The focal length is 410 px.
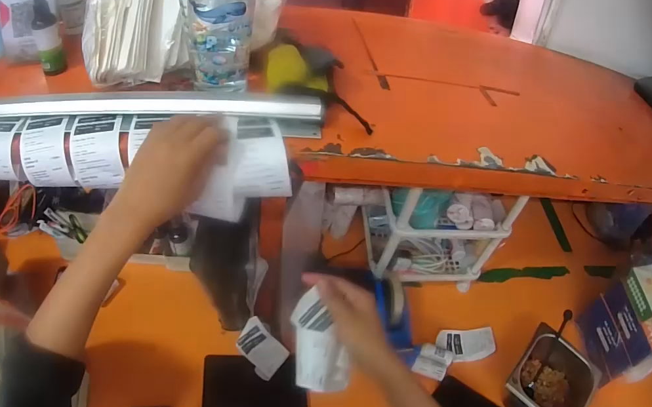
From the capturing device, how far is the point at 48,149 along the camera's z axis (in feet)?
1.146

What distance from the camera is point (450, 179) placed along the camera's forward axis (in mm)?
426

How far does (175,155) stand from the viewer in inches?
12.66

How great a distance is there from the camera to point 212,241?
54.7 centimetres

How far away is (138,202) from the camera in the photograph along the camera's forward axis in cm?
30.9

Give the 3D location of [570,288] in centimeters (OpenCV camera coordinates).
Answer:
(58.7, 19.5, 80.7)

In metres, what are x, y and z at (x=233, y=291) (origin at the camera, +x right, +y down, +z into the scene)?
(-0.134, 0.130, 0.576)

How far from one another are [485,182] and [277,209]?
246 millimetres

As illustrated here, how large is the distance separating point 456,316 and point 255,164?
0.562 m

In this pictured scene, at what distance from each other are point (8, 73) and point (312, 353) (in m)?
0.569

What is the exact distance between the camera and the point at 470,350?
2.260ft

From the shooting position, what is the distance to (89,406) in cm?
49.9

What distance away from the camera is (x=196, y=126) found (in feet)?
1.126

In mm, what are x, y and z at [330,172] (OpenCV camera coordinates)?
(5, -31, 403)

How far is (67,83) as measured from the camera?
456 millimetres
